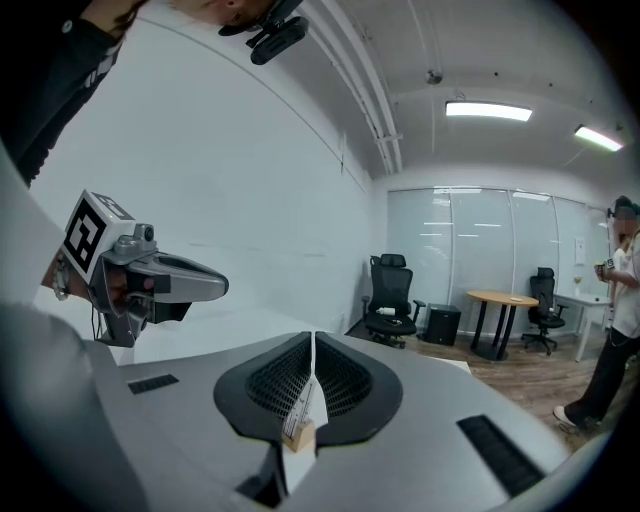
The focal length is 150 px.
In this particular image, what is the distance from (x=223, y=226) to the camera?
59.8 centimetres

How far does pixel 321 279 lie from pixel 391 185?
2.11 meters

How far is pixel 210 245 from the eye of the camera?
555mm

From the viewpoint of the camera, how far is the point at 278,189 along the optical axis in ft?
2.75

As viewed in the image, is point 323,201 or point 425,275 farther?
point 425,275

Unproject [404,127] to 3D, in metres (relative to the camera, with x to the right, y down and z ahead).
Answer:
(1.458, -2.218, 1.873)

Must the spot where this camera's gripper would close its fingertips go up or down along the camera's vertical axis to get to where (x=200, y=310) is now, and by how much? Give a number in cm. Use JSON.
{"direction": "down", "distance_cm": 16.1}

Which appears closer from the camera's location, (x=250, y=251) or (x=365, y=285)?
(x=250, y=251)

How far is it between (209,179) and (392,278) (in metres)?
1.90

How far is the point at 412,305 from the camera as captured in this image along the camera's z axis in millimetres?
2092

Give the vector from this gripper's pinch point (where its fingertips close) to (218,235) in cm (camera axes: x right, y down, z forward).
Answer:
(-42.3, -15.3, 47.5)

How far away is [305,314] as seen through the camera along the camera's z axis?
3.638ft

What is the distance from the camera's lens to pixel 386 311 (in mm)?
1584

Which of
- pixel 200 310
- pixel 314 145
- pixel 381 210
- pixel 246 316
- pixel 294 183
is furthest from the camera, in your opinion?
pixel 381 210

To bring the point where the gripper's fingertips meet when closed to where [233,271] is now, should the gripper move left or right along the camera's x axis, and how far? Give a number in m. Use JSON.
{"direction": "left", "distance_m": 0.384}

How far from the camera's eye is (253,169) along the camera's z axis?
68.7cm

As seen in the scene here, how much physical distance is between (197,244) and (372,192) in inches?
102.56

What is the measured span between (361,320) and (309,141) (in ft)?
7.85

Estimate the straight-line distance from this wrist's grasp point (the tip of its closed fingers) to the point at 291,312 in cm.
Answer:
94.1

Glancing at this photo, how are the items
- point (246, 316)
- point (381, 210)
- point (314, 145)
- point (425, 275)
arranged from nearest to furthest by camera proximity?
point (246, 316), point (314, 145), point (425, 275), point (381, 210)

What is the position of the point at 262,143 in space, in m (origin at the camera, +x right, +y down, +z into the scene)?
(-0.312, -0.648, 0.702)

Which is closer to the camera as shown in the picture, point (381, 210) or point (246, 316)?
point (246, 316)

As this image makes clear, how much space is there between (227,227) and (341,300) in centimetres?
135.4

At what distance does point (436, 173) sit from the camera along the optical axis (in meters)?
1.88

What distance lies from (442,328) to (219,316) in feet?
7.52

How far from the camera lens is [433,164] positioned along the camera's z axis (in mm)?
1885

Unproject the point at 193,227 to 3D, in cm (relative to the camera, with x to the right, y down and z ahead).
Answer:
(-49.2, -12.3, 49.3)
